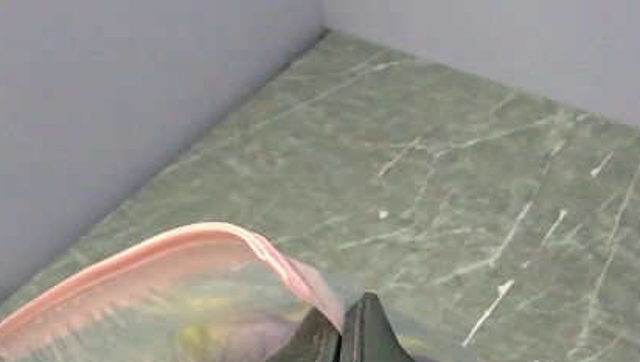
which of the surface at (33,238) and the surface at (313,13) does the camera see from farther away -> surface at (313,13)
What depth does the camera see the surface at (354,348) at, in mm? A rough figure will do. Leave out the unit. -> 104
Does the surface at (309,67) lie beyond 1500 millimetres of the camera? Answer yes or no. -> No.
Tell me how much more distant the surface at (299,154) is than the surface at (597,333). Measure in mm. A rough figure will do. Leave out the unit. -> 291
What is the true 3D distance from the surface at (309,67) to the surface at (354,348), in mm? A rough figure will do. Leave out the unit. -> 966
